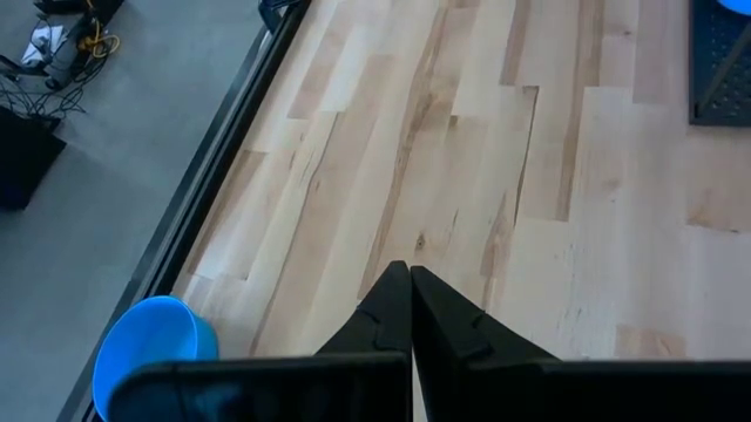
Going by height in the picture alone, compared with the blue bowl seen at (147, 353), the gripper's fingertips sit higher.
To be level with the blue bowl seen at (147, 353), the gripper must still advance 23.2 cm.
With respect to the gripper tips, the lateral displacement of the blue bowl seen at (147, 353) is 26.0 cm to the left.
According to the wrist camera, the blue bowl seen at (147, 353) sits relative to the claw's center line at 22.3 cm down.
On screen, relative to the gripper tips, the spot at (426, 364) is lower.
